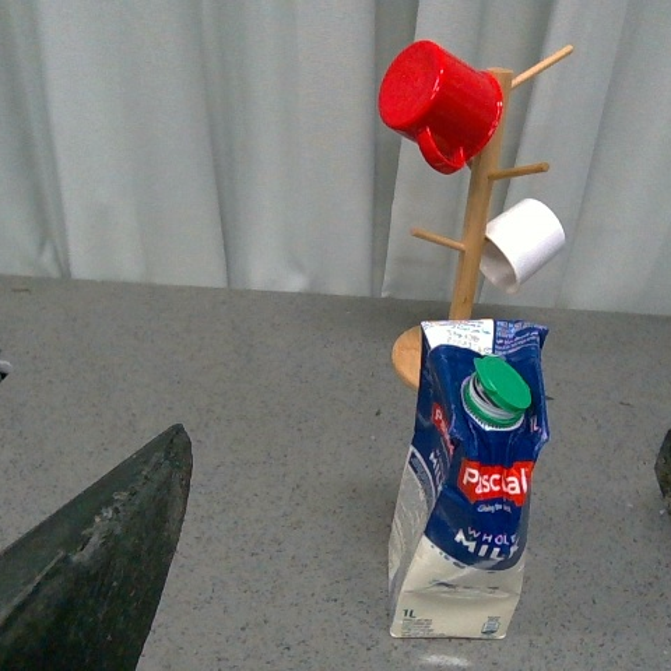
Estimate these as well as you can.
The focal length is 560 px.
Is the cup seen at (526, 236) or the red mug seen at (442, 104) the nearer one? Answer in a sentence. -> Comparing the cup seen at (526, 236) and the red mug seen at (442, 104), the smaller distance from the camera belongs to the red mug.
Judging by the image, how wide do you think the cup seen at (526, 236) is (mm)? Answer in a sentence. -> A grasp on the cup seen at (526, 236) requires a jaw opening of about 62 mm.
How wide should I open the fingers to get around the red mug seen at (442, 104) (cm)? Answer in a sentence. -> The real width of the red mug seen at (442, 104) is roughly 9.2 cm.
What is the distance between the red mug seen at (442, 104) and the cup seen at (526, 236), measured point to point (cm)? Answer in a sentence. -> The estimated distance from the cup seen at (526, 236) to the red mug seen at (442, 104) is 16.8 cm.
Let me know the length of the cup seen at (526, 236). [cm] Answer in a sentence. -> The real-world length of the cup seen at (526, 236) comes to approximately 9.4 cm.
